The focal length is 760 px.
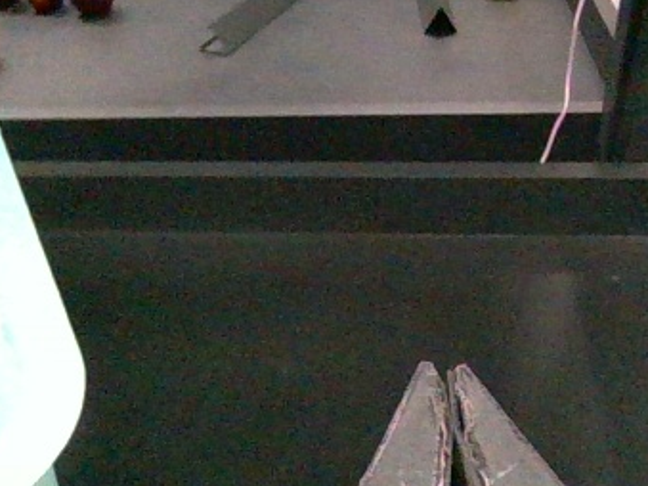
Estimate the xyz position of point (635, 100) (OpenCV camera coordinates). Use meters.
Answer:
(0.292, -0.134, 0.689)

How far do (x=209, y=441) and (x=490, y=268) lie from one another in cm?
30.1

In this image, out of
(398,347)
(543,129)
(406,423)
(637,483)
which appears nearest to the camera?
(406,423)

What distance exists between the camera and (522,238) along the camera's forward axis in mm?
741

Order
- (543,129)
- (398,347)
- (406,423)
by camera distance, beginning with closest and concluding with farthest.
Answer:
(406,423) < (398,347) < (543,129)

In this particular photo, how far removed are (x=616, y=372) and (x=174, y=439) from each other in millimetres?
347

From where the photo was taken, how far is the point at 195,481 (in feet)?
1.788

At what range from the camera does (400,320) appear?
2.177ft

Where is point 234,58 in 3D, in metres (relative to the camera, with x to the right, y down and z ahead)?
(-0.125, -0.261, 1.079)

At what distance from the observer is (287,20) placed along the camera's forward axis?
117.2 centimetres

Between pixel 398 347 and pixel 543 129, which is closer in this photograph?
pixel 398 347

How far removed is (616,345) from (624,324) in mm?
29

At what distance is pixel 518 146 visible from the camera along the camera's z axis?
797mm

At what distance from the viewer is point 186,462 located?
21.93 inches

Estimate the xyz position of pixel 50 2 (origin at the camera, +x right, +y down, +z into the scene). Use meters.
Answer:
(-0.437, -0.387, 1.243)

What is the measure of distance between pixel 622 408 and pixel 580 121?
0.329 meters

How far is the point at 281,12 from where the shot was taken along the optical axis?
3.922 ft

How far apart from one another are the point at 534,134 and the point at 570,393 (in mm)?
309

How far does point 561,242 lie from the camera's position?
0.731 meters

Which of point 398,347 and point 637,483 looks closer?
point 637,483

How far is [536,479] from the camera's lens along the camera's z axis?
0.075 meters

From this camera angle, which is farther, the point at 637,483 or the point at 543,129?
the point at 543,129

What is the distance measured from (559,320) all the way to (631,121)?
0.211m
